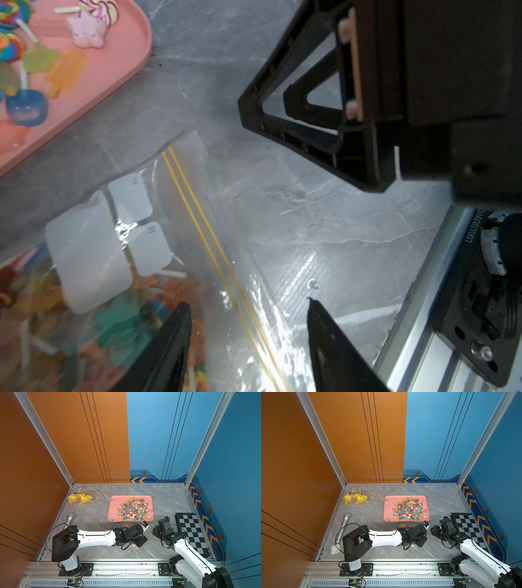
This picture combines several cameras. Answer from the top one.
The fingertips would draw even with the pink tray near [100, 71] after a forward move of 11.6cm.
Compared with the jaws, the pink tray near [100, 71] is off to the left.
